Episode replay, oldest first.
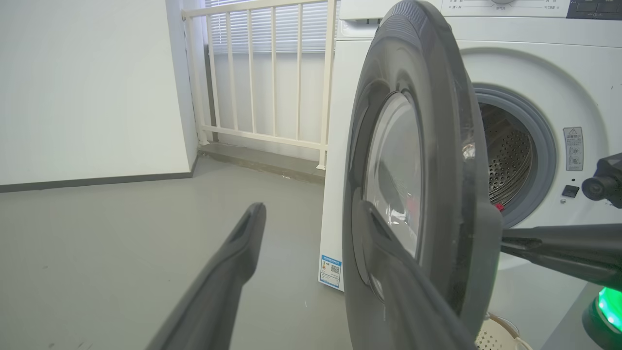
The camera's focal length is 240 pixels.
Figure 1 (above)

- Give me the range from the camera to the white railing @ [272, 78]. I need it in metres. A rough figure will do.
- around 1.6 m
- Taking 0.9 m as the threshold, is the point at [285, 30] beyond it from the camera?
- yes
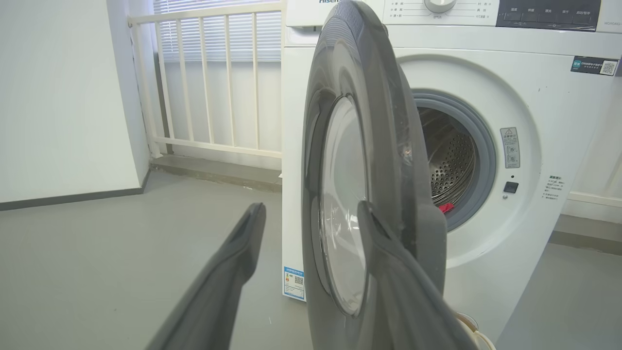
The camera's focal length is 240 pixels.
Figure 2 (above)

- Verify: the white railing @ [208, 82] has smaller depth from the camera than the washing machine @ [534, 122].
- no
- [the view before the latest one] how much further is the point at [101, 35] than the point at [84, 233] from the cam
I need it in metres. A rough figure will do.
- around 0.2 m
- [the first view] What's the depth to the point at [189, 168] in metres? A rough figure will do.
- around 1.7 m
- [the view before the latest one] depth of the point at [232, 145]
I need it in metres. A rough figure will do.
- around 2.1 m
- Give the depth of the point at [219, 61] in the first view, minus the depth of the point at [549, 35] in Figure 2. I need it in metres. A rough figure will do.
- 1.3 m
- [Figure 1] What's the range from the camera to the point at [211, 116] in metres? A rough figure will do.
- around 2.0 m
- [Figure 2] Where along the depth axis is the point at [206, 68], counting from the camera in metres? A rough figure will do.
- around 1.5 m
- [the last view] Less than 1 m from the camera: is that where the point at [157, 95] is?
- no
